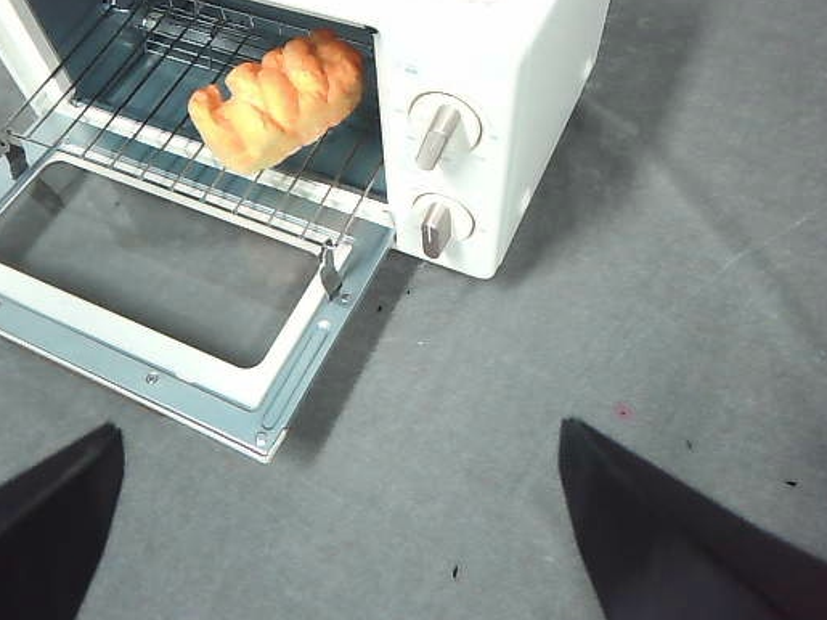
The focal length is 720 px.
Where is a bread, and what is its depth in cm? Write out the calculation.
Location: (304, 89)
Opposite edges: (207, 143), (360, 54)
Size in pixels = √((360 − 207)² + (143 − 54)²) = 177 px
Real size ≈ 10.9 cm
Depth = focal length × real size / size in pixels = 720 × 10.9 / 177 = 44.3 cm
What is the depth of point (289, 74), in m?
0.426
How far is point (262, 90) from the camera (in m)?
0.418
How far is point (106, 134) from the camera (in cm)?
54.0
